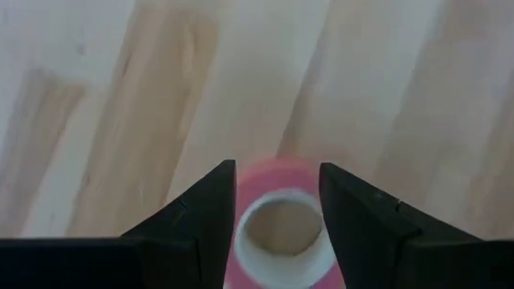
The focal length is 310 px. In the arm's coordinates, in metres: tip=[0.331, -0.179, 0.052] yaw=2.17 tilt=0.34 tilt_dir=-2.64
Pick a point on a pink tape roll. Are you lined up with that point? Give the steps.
Pink tape roll: at (280, 180)
Spot straight below the gripper: (268, 159)
Gap right in the picture ≈ 0.006 m
Gap up in the picture ≈ -0.010 m
Picture right, in the arm's axes = (cos(yaw), sin(yaw)) = (cos(2.17), sin(2.17)) = (-0.564, 0.826)
Picture up, in the arm's axes = (-sin(yaw), cos(yaw)) = (-0.826, -0.564)
Move = gap right × picture right + gap up × picture up = 0.006 × (-0.564, 0.826) + (-0.010) × (-0.826, -0.564) = (0.005, 0.011) m
Target = tip + move = (0.331, -0.179) + (0.005, 0.011) = (0.336, -0.168) m
Length of the move = √(0.005² + 0.011²) = 0.012 m
Lined up (within 0.02 m)? 0.012 < 0.02, so yes
